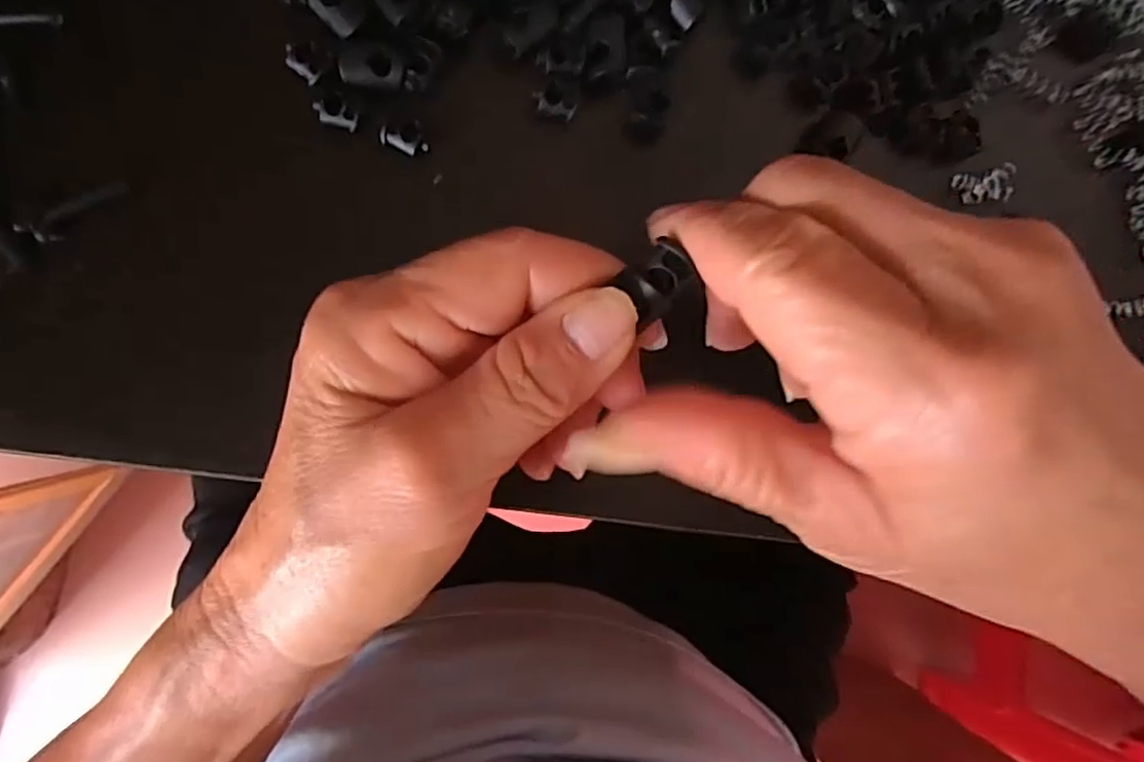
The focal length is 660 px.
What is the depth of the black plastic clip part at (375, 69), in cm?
20.5
